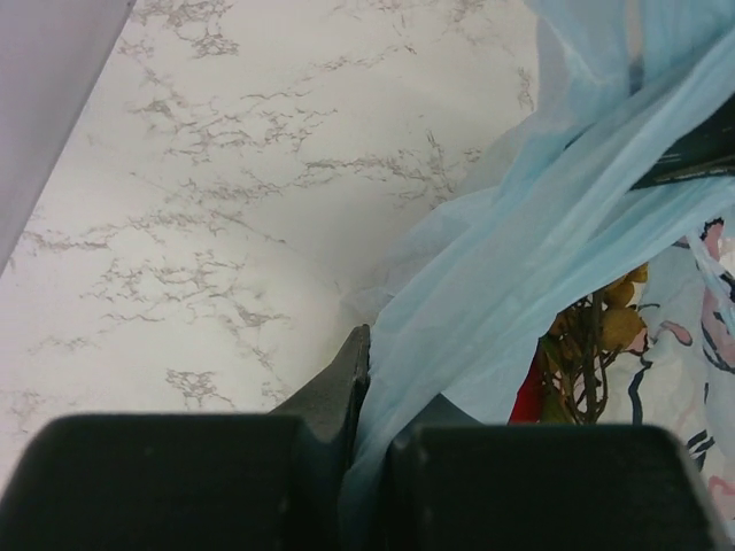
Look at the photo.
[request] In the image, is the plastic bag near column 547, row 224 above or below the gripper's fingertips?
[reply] above
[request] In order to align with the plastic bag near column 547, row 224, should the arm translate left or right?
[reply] right
